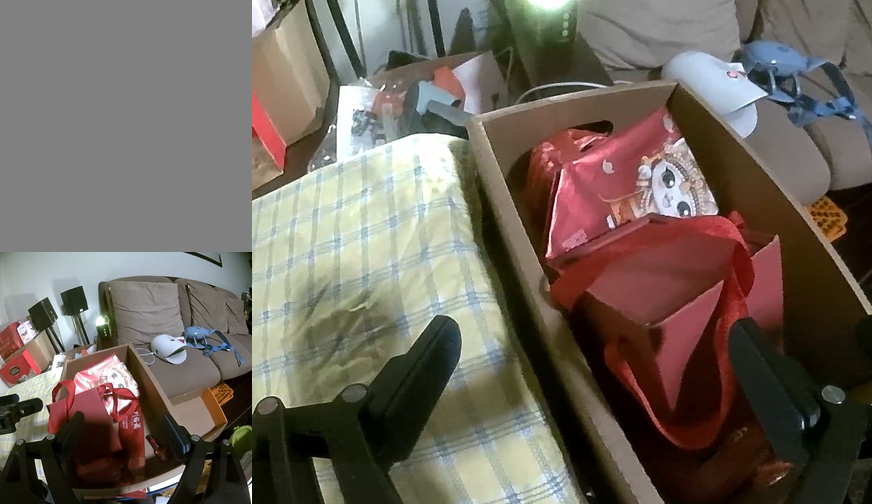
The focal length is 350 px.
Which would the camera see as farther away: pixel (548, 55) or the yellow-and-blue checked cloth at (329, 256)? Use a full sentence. Given pixel (548, 55) and the yellow-and-blue checked cloth at (329, 256), the farther one from the lens is pixel (548, 55).
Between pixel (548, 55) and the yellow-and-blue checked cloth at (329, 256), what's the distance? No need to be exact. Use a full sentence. The direct distance between pixel (548, 55) and the yellow-and-blue checked cloth at (329, 256) works out to 16 in.
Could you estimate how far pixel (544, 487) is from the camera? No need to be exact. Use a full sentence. Judging by eye, pixel (544, 487) is 7 in from the camera.
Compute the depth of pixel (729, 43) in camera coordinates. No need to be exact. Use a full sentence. From the viewpoint of this photo, pixel (729, 43) is 29 in away.
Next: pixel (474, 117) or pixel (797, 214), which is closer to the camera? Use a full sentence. Between pixel (797, 214) and pixel (474, 117), the nearer to the camera turns out to be pixel (797, 214).
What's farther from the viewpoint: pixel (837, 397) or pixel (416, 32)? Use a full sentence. Depth comparison of pixel (837, 397) and pixel (416, 32): the farther is pixel (416, 32).
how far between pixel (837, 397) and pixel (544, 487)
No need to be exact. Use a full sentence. Between pixel (837, 397) and pixel (544, 487), the distance is 7 in.
